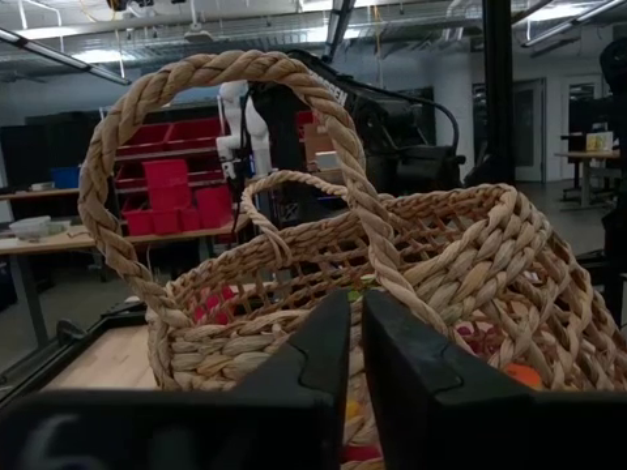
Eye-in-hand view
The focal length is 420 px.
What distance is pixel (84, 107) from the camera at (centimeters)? 496.1
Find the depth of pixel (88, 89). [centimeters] 493.7
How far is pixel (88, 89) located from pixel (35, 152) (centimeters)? 92.4
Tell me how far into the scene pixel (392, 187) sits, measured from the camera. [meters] 0.610
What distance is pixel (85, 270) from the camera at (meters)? 4.436
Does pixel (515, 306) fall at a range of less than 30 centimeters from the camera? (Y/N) Y.
